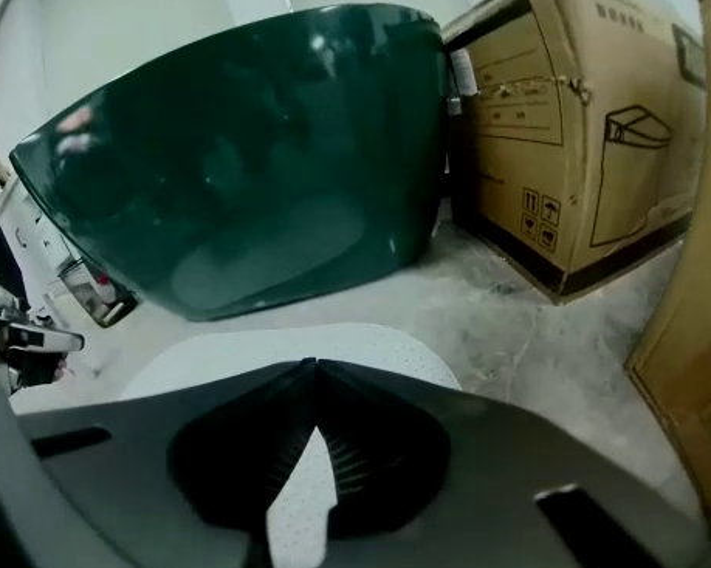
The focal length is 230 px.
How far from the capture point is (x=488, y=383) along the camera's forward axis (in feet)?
1.089

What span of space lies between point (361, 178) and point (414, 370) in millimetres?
338

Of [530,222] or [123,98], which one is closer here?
[123,98]

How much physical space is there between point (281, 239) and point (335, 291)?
0.645 feet

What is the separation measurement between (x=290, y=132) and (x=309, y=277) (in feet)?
0.990

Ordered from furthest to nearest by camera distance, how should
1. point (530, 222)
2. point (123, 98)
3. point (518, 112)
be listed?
point (530, 222)
point (518, 112)
point (123, 98)

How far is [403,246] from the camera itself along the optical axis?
52.0 cm

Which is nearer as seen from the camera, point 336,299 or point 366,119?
point 366,119

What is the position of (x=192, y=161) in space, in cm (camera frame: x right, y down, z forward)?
(-26.9, -20.1, 29.9)

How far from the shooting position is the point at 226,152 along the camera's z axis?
309 mm

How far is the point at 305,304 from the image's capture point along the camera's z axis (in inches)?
21.89

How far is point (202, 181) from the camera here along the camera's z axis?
0.325m

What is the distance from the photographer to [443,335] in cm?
41.9

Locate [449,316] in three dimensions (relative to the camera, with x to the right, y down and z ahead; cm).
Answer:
(18.0, 6.4, 44.7)

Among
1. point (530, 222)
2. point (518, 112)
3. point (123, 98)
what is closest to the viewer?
point (123, 98)

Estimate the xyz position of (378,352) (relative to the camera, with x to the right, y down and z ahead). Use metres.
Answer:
(0.042, 0.121, 0.420)

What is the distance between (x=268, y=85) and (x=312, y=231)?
10.61 inches

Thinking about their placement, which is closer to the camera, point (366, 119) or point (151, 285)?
point (366, 119)

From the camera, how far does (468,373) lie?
352 millimetres

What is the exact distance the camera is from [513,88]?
0.973 feet

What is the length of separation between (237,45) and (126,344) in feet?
2.717

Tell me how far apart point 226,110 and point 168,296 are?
18.04 inches

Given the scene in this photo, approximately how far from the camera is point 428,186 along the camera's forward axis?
17.74 inches
